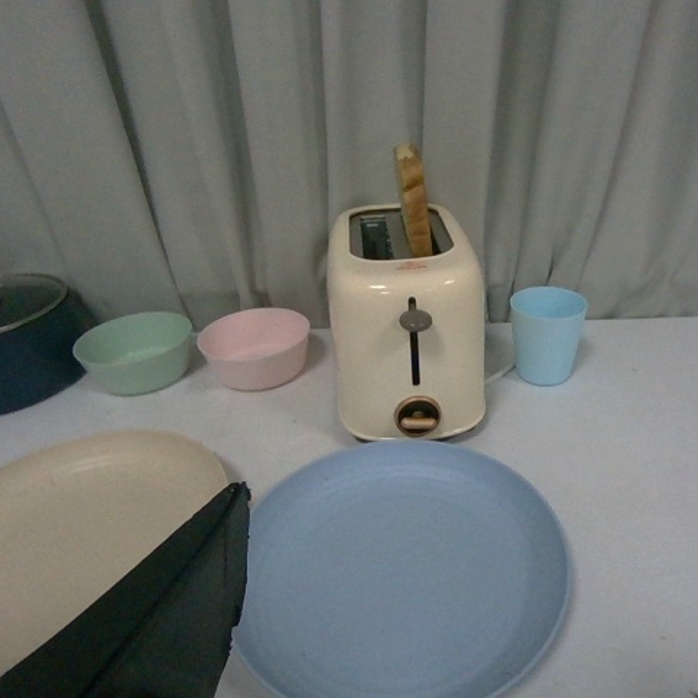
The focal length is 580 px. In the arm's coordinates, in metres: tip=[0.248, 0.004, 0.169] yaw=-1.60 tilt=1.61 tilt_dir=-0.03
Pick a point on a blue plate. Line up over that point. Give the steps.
Blue plate: pixel (402, 569)
Spot straight below the gripper: below the picture
Gap right in the picture: about -0.026 m
Gap up in the picture: about 0.202 m
Picture right, in the arm's axes = (cos(yaw), sin(yaw)) = (cos(-1.60), sin(-1.60)) = (-0.029, -1.000)
Picture up, in the arm's axes = (-sin(yaw), cos(yaw)) = (1.000, -0.029)
Move = gap right * picture right + gap up * picture up = -0.026 * (-0.029, -1.000) + 0.202 * (1.000, -0.029) = (0.203, 0.020) m
Goal = tip + move = (0.248, 0.004) + (0.203, 0.020) = (0.451, 0.024) m
Length of the move = sqrt(0.203^2 + 0.020^2) = 0.204 m
Lined up already (within 0.02 m)? 0.204 >= 0.02, so no
